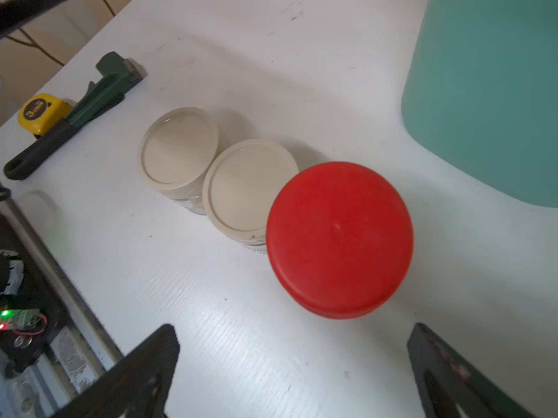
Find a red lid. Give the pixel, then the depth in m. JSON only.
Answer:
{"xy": [338, 239], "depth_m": 0.120}

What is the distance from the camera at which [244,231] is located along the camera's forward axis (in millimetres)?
177

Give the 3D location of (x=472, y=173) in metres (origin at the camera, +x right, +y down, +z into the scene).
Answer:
(0.182, -0.031, 0.211)

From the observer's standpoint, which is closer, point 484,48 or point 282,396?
point 484,48

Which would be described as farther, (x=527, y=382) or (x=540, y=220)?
(x=540, y=220)

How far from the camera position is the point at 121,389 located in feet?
0.242

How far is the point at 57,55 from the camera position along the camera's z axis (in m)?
0.457

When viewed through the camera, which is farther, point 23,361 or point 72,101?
point 72,101

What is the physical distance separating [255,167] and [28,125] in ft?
1.243

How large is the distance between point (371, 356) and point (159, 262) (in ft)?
0.746

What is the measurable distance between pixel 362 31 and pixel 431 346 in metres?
0.357

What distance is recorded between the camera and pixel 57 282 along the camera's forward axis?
0.280 meters

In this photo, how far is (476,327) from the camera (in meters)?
0.186

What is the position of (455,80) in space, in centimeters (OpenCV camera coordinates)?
(12.1, -8.2, 15.3)

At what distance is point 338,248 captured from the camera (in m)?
0.119

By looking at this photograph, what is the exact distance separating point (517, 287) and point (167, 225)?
34.2 centimetres

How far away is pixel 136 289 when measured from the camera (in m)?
0.259

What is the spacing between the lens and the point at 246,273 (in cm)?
24.0
